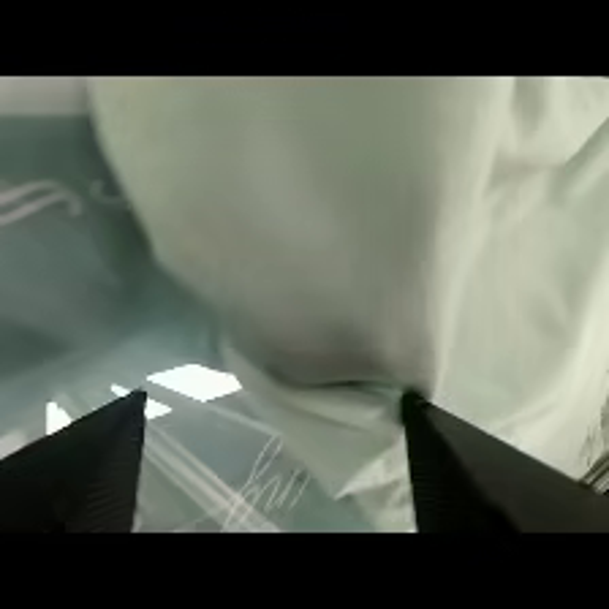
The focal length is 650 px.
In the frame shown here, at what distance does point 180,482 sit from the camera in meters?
0.214

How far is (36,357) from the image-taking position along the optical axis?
0.164 metres

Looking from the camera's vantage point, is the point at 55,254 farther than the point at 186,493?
No

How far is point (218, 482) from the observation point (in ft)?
0.746

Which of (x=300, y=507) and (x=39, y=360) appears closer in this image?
(x=39, y=360)

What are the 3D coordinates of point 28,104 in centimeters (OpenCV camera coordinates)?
(-5.6, -4.6, 14.3)

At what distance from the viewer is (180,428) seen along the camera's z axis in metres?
0.206

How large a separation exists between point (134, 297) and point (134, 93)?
5.3cm

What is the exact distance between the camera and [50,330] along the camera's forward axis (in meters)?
0.164

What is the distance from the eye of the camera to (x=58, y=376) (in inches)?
6.68

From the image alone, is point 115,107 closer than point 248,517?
Yes

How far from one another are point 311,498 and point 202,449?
0.244ft

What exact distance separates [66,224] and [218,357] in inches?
2.72

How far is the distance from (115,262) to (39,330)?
0.026 m

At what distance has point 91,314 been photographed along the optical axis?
170 millimetres

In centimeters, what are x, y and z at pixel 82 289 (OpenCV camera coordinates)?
(-5.1, -0.7, 16.6)

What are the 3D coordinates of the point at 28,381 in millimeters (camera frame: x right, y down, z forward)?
(-64, 17, 164)

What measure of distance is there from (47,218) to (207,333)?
0.210ft

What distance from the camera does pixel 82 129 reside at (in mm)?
153

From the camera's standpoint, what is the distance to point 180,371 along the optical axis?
0.651ft

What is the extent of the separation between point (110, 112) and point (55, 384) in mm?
70
